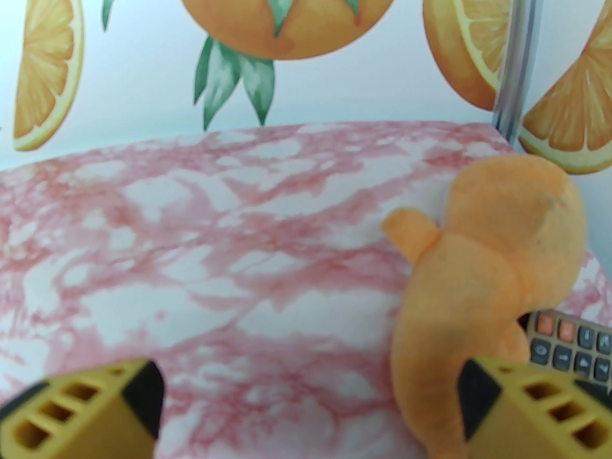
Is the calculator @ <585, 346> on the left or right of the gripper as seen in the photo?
Right.
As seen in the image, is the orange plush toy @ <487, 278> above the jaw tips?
Yes.
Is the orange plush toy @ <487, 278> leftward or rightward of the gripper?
Right.
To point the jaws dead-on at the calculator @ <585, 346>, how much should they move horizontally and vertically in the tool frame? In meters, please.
Right 0.185 meters and down 0.068 meters.
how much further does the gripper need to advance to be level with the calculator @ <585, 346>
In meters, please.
0.046 meters.
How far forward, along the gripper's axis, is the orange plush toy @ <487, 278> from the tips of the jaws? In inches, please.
2.8 inches.
